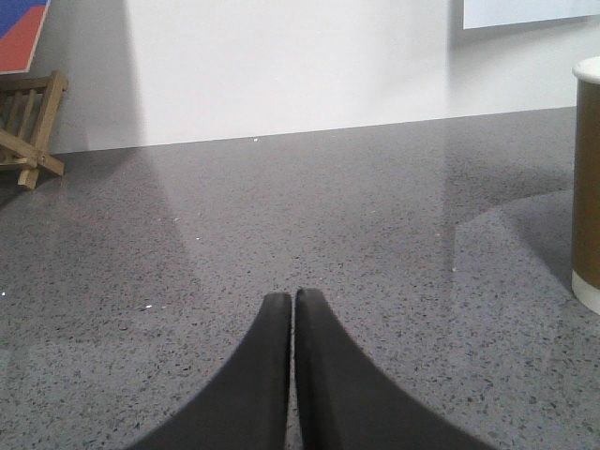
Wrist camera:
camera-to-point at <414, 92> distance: 0.622 metres
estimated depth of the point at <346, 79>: 0.620 metres
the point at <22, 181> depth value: 0.550 metres
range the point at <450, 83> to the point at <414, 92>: 0.046 metres
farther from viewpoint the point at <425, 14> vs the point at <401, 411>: the point at <425, 14>
